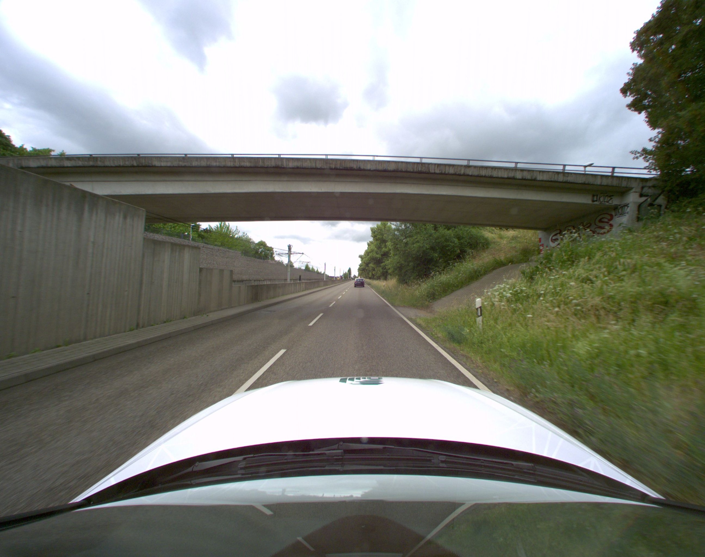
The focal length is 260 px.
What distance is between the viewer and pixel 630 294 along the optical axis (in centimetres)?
506

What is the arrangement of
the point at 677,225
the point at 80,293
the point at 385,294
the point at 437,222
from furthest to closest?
1. the point at 385,294
2. the point at 437,222
3. the point at 677,225
4. the point at 80,293

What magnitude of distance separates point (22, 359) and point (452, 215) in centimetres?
1483

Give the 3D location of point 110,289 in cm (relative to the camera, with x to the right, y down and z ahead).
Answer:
(-603, 30, 645)

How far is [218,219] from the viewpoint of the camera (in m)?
14.6

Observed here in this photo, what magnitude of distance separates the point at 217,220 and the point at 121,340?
1040 cm

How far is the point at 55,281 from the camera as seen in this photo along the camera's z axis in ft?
17.3

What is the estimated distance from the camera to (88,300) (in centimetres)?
591

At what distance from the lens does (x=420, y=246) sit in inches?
770

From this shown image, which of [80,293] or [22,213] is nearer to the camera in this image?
[22,213]

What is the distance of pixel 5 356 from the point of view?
4.54 meters

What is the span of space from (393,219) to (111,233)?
11.9 m

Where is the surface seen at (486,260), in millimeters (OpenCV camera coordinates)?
(8273, -1066, 16952)

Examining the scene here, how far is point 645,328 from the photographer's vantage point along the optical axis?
365cm

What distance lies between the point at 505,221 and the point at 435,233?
8005mm

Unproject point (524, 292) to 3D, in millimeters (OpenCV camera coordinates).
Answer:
(4666, 430, 7359)

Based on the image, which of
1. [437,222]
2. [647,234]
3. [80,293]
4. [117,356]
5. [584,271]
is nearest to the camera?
[117,356]

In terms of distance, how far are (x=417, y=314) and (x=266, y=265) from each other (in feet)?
124

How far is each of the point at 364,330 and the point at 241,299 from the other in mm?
8619

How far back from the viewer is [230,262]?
106ft

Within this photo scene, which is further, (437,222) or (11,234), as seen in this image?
(437,222)

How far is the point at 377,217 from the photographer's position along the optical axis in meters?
14.7

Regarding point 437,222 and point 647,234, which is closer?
point 647,234
